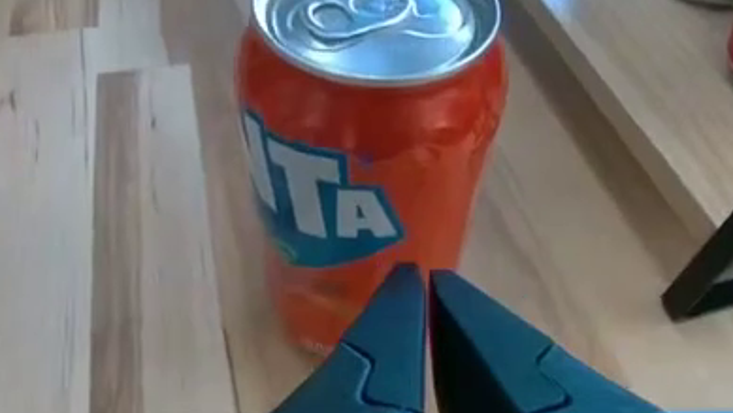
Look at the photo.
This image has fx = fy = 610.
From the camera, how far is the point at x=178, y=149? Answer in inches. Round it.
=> Approximately 11 in.
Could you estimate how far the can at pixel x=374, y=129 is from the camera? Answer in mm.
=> Approximately 124 mm.
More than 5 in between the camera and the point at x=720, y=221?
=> Yep.
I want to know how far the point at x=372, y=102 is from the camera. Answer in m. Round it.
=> Approximately 0.12 m.
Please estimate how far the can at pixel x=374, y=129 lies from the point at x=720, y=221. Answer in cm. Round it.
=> Approximately 14 cm.
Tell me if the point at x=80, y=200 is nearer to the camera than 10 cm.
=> Nope.
